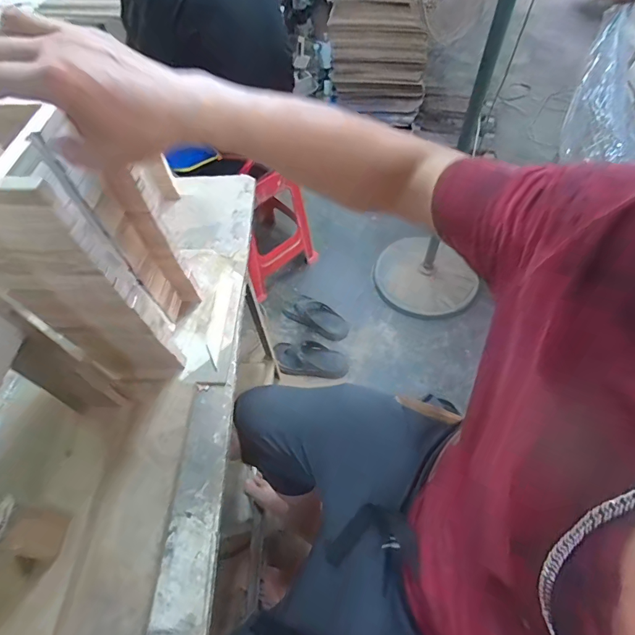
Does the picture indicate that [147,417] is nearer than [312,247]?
Yes

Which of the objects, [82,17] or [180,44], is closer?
[180,44]

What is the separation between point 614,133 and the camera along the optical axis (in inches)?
50.55

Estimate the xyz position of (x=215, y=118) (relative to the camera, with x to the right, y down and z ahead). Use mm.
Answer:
(-85, -167, 321)

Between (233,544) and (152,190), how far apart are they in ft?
3.24

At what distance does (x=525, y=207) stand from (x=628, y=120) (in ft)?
4.74

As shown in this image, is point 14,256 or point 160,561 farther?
point 160,561

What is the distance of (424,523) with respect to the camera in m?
0.45

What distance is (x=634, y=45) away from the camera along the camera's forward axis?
127.9cm

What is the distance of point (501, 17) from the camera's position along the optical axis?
94.7 cm

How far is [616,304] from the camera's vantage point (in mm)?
203

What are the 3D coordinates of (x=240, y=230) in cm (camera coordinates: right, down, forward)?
(-17.2, -19.6, 85.9)

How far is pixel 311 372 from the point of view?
136.8 cm

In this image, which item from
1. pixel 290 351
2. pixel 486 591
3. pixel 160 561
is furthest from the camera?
pixel 290 351

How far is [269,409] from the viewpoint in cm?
67.1

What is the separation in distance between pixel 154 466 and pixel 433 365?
40.86 inches

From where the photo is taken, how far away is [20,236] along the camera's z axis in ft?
1.29

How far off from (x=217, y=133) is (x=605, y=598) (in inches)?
15.44

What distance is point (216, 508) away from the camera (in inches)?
21.76

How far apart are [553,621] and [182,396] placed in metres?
0.56

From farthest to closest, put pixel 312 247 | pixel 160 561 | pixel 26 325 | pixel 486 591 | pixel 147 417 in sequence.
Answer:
pixel 312 247, pixel 147 417, pixel 160 561, pixel 26 325, pixel 486 591

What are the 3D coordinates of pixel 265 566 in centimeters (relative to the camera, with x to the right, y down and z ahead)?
(-13.9, 66.5, 102.2)

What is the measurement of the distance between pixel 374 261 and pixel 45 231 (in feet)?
4.42
